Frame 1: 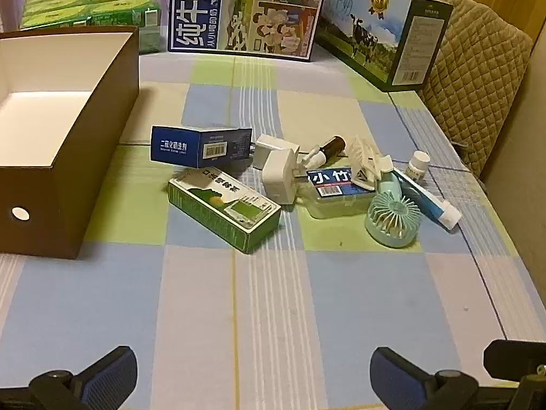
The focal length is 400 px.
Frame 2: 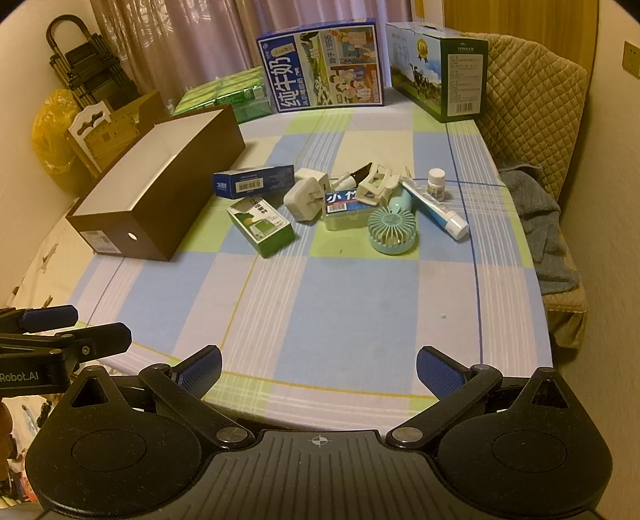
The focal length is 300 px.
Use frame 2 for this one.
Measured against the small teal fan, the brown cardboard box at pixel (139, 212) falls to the left in the image.
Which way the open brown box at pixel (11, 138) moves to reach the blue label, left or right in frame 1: right.
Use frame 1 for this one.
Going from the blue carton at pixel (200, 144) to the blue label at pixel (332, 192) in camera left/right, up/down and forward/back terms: 14.2 cm right, 3.9 cm down and 5.8 cm forward.
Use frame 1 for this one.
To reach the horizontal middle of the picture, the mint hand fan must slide left.
